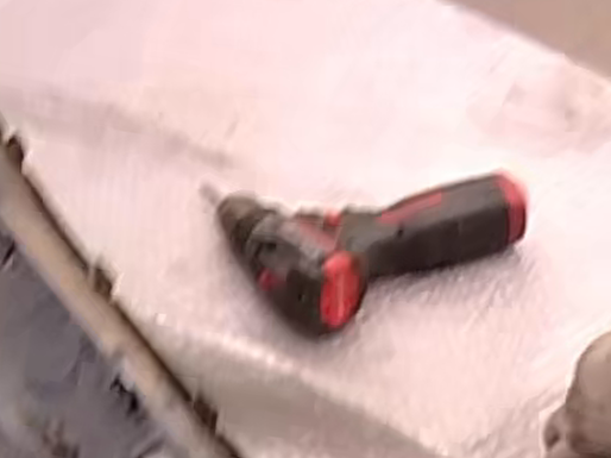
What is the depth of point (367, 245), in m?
0.662
